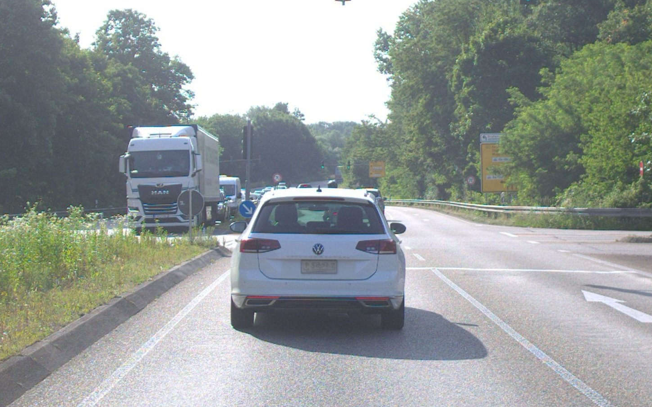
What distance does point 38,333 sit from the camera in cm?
1382

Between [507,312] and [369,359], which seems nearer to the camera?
[369,359]

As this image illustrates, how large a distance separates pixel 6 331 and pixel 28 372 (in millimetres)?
2793

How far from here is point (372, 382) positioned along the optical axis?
1201cm

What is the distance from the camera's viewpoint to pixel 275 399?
10.9 m

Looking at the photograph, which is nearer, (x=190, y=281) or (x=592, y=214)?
(x=190, y=281)

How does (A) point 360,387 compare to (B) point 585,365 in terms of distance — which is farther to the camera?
(B) point 585,365

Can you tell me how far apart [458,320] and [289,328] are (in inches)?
138

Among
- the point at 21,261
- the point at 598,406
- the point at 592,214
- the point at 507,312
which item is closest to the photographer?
the point at 598,406

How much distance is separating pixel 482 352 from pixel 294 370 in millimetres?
2211

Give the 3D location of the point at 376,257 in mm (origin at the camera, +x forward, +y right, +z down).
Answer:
(14395, 469, 498)

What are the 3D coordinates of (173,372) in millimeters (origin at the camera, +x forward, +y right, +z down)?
(12436, -1228, 1351)

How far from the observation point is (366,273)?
14.4 m

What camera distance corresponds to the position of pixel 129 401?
10687 millimetres

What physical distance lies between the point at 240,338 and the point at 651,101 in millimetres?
55071

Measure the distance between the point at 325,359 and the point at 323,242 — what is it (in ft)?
4.66

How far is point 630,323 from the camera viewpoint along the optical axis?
17.3 m

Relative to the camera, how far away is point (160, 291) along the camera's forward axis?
1991 centimetres

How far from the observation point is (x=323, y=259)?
1436 centimetres

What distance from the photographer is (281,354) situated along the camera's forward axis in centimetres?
1383

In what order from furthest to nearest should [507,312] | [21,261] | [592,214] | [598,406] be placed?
[592,214] → [21,261] → [507,312] → [598,406]

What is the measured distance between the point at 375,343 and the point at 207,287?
775 cm

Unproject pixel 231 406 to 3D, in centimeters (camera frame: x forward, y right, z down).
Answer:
(1063, -65, 139)
